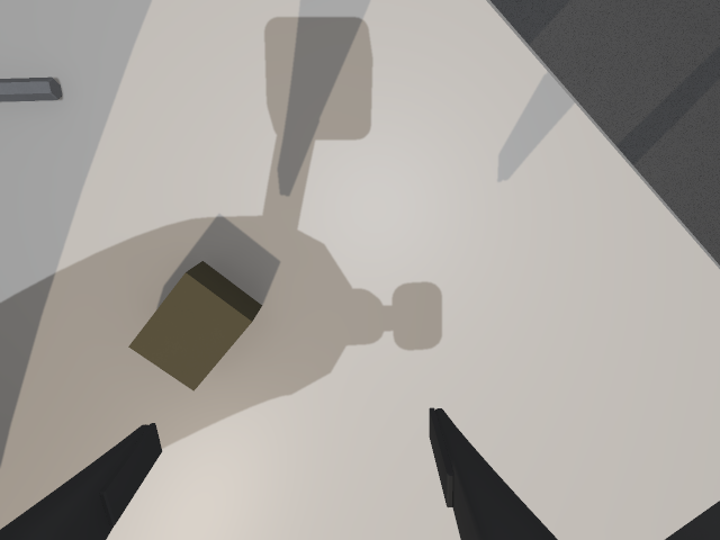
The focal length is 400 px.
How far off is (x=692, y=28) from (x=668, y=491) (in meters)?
1.102

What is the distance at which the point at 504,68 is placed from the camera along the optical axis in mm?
165

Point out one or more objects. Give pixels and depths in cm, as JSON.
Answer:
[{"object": "hex key", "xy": [29, 89], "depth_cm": 15.8}, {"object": "block", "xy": [196, 325], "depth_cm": 17.3}]

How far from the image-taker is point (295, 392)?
0.205 m

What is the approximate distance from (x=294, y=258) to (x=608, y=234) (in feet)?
0.478

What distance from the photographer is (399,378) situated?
8.01 inches

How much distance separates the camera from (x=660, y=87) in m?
0.926

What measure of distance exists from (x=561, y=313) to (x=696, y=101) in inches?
43.11

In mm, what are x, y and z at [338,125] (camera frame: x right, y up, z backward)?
(-9, 62, -170)

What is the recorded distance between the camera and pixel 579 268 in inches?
7.43

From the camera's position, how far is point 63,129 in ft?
0.556

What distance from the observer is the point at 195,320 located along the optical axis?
17.2 cm

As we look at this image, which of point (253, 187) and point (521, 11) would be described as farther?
point (521, 11)

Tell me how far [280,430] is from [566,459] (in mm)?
156

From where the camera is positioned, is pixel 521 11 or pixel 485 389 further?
pixel 521 11

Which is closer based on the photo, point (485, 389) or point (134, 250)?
point (134, 250)

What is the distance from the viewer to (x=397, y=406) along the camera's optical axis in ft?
0.682

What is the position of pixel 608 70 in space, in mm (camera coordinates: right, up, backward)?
(569, 458, -915)
